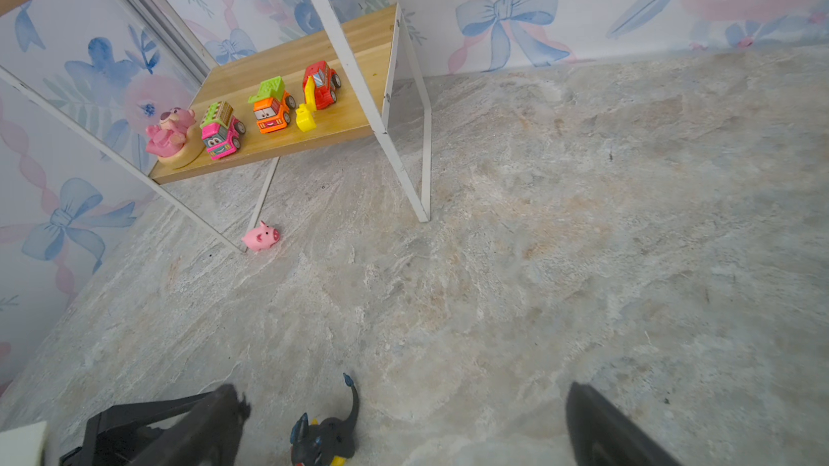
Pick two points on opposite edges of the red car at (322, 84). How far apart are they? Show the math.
Physical size ≈ 4.0 cm
Edges: (311, 65), (334, 102)
Size in pixels = sqrt((334 - 311)^2 + (102 - 65)^2) = 44 px
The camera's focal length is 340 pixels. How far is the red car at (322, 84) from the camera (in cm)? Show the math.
Distance = focal length * physical size / size in pixels = 340 * 4.0 / 44 = 30.9 cm
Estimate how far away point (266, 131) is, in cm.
34.3
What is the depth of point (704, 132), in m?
0.36
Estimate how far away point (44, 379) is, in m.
0.50
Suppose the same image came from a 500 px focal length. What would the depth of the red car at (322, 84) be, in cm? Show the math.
Distance = focal length * physical size / size in pixels = 500 * 4.0 / 44 = 45.5 cm
